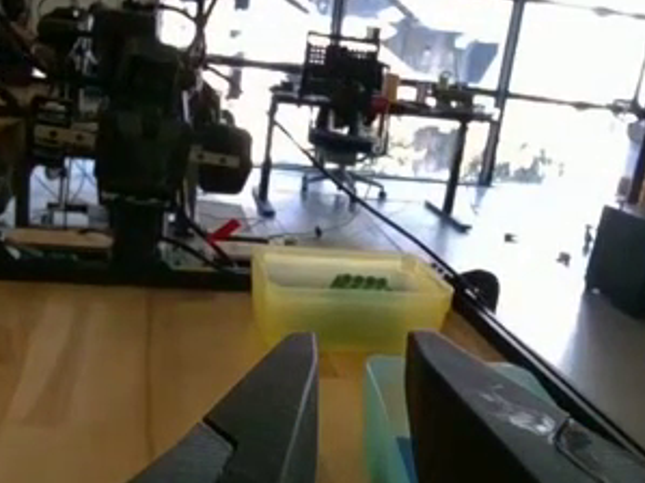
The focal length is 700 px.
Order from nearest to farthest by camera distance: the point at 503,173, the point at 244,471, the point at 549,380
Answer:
the point at 244,471, the point at 549,380, the point at 503,173

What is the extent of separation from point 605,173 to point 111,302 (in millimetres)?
4784

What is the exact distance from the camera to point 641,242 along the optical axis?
353.8 cm

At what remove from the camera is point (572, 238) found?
175.87 inches

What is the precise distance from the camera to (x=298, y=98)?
4.38 meters

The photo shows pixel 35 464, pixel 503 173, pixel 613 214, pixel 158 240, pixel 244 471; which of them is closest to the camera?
pixel 244 471

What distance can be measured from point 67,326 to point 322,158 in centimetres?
399.7

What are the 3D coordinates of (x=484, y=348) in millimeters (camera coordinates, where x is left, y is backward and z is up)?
(-165, -724, -109)

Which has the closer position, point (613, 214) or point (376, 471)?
point (376, 471)

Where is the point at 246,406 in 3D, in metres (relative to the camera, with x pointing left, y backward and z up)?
(0.008, -0.078, -0.018)

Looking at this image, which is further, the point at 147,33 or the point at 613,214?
the point at 613,214

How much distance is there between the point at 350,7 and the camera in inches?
181.67

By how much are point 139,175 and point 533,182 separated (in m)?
4.75

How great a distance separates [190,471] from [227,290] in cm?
73.2

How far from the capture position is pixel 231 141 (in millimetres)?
620

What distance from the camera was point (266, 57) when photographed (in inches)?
177.62

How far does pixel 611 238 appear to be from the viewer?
3.71 meters

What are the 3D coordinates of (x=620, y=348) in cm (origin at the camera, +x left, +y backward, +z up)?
(-133.4, -316.6, -47.9)

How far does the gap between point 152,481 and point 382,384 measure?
1.488 feet

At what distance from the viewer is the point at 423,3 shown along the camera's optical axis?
4704 millimetres

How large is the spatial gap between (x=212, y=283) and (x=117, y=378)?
0.765 feet

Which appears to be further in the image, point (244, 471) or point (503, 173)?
point (503, 173)

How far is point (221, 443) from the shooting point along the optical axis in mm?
70
